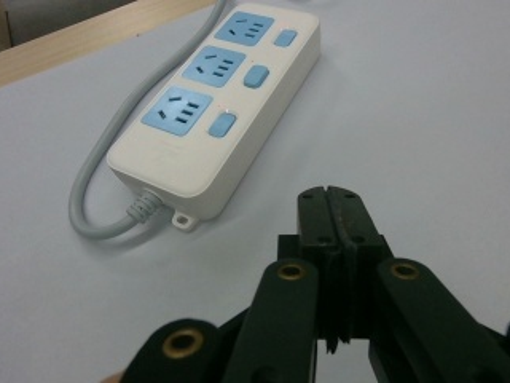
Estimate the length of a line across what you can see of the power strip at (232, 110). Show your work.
Physical span ≈ 7.5 cm
Endpoints: (181, 68), (265, 138)
Span in the image = √((265 − 181)² + (138 − 68)²) = 109 px
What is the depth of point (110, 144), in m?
0.241
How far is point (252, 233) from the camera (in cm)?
19.8
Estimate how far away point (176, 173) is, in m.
0.188
